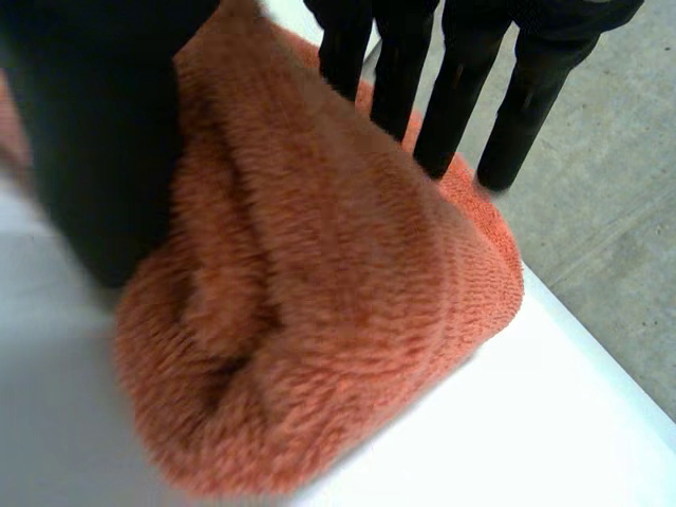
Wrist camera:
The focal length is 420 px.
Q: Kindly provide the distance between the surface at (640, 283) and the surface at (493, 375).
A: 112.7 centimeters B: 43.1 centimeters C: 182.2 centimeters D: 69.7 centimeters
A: B
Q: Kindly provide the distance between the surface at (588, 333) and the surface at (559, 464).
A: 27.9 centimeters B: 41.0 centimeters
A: B
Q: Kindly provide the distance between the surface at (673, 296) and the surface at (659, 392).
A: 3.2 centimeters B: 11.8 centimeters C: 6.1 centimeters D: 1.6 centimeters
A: B
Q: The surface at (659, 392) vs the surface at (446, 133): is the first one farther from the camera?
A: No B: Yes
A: B
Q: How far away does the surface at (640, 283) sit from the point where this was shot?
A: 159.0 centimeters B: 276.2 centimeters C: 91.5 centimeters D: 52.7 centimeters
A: D
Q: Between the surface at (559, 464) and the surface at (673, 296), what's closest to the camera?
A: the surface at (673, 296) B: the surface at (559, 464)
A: B
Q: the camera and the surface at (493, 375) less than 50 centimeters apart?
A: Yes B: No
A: A
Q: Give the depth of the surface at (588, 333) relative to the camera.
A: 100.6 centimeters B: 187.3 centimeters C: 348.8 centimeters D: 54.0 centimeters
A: D
